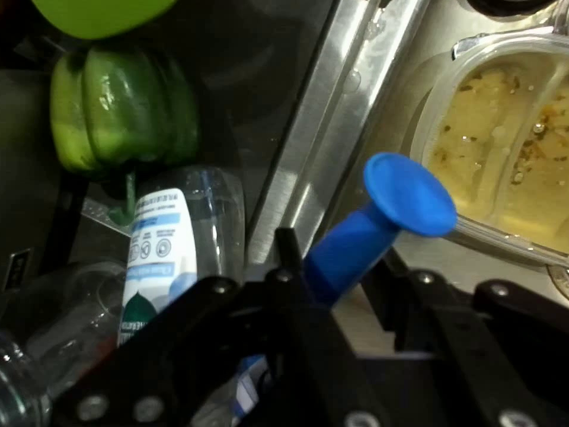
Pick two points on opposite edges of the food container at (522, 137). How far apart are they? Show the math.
Actual size ≈ 16.1 cm
Opposite edges: (521, 34), (521, 254)
Apparent size = 254 - 34 = 220 px
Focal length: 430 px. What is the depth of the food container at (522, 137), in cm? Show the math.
Depth = focal length · actual size / apparent size = 430 · 16.1 / 220 = 31.5 cm
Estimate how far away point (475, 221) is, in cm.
34.4
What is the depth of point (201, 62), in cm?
28.1
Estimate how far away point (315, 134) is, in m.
0.27
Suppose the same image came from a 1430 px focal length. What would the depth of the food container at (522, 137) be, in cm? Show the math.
Depth = focal length · actual size / apparent size = 1430 · 16.1 / 220 = 104.7 cm
